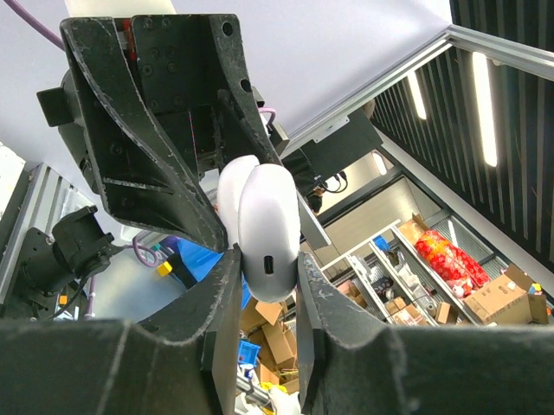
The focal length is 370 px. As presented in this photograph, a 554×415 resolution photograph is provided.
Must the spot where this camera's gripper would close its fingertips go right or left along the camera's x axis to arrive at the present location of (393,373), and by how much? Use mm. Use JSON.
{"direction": "right", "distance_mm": 16}

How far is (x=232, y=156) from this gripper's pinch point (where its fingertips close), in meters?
0.089

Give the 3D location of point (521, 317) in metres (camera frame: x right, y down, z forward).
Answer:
(2.276, 1.027, 3.443)

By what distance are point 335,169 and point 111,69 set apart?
95.4 centimetres

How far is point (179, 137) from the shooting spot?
220 mm

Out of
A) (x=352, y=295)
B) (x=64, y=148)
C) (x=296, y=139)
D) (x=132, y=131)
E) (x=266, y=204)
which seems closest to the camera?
(x=266, y=204)

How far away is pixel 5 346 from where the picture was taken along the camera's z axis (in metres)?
0.032

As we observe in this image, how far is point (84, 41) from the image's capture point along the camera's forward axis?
164 mm

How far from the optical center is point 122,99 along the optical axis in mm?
171

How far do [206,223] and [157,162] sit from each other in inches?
1.44

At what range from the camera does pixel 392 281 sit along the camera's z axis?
13.541 ft

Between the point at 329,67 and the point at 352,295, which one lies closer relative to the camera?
the point at 329,67

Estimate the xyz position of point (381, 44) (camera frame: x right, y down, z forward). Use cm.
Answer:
(24.2, -37.8, 86.4)

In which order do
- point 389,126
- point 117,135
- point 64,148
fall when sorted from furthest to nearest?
point 389,126
point 64,148
point 117,135

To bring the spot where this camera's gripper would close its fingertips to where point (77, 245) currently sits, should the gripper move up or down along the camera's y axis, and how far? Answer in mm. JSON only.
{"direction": "down", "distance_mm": 32}

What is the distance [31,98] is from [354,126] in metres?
0.767

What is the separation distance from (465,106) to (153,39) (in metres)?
3.893

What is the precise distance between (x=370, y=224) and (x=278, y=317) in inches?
66.69

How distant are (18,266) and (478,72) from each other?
3.352 metres

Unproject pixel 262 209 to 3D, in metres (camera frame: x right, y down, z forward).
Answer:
(-0.005, 0.001, 0.129)

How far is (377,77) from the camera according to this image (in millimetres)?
908

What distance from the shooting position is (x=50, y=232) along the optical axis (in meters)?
0.654

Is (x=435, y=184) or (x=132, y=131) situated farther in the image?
(x=435, y=184)

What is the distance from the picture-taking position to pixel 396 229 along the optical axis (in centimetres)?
434.0

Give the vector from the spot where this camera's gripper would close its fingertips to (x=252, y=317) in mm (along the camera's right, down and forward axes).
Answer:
(-230, 1026, 3368)

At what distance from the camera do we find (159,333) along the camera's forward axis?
68 millimetres

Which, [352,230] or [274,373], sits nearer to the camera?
[274,373]
